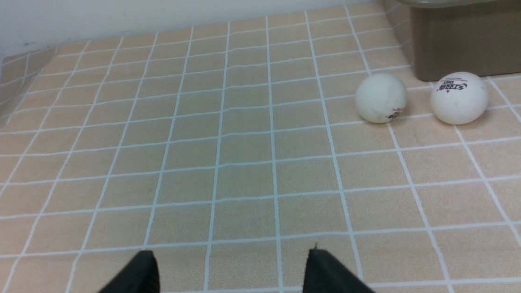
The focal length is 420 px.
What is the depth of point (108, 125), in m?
0.42
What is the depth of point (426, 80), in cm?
38.4
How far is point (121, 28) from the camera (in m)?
0.58
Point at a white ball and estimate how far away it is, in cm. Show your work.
Position in the image: (459, 94)
Opposite edges: (451, 73), (467, 122)
Size in the image = √((467 - 451)² + (122 - 73)²) = 52 px
Physical size ≈ 4.0 cm
Depth = focal length × physical size / size in the image = 420 × 4.0 / 52 = 32.3 cm
